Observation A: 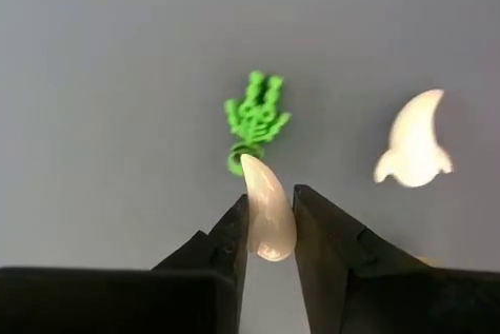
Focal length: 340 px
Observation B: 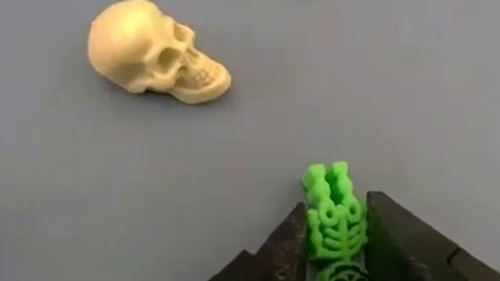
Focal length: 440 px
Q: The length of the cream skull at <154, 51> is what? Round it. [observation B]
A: 3 centimeters.
